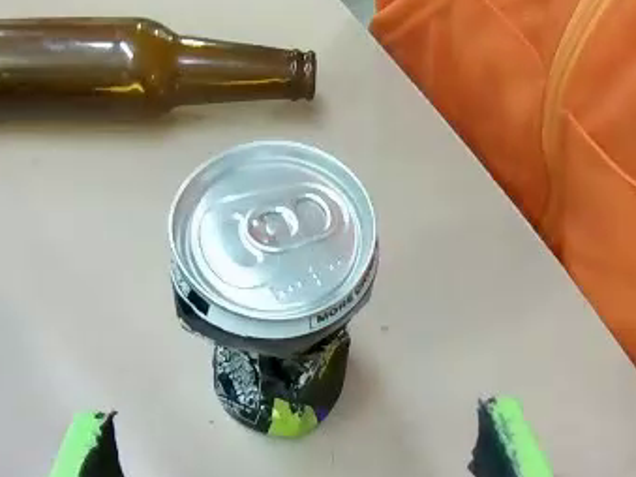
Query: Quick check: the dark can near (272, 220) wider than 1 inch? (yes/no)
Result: Yes.
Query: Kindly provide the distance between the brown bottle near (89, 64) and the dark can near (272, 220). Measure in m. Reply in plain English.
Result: The direct distance between the brown bottle near (89, 64) and the dark can near (272, 220) works out to 0.19 meters.
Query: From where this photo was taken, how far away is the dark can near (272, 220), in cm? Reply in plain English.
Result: Measured from the camera, the dark can near (272, 220) is 18 centimeters away.
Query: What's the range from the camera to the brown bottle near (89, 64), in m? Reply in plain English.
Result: From the viewpoint of this photo, the brown bottle near (89, 64) is 0.32 meters away.
